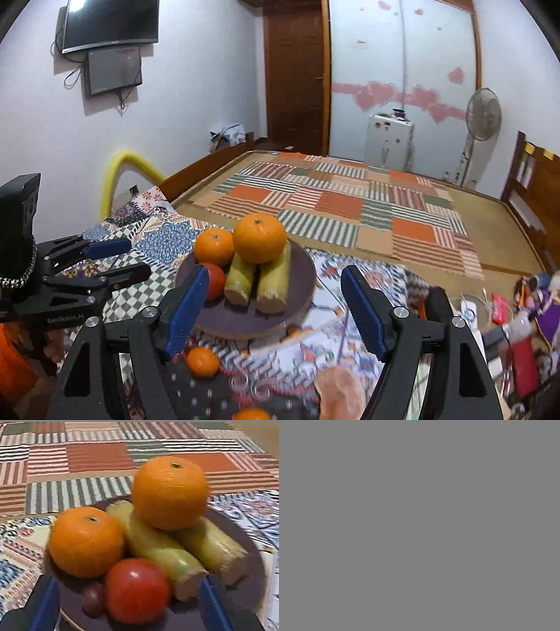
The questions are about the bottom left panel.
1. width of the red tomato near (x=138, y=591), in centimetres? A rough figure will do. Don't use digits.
five centimetres
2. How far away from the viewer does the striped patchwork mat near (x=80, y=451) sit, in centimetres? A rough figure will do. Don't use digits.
ninety centimetres
